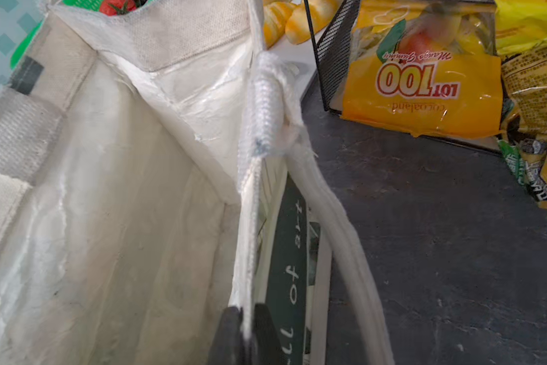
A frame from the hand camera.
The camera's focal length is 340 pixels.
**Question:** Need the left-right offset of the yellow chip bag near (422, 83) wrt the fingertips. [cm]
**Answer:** 16.0 centimeters right, approximately.

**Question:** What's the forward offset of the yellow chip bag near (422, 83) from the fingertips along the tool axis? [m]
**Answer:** 0.224 meters or so.

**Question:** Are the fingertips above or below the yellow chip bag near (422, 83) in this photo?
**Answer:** The fingertips appear below the yellow chip bag near (422, 83) in the photo.

